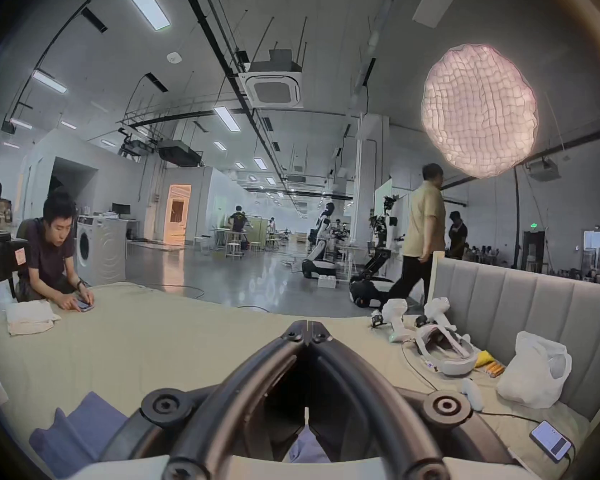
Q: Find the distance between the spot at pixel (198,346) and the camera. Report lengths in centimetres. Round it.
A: 59 cm
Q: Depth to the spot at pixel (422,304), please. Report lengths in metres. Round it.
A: 2.33 m
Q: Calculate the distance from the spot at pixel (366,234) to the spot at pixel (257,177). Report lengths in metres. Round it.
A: 4.72 m
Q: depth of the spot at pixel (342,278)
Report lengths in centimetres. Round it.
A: 401 cm
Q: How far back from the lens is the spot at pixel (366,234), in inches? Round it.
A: 227 in
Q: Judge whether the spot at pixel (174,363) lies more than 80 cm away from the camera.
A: nope
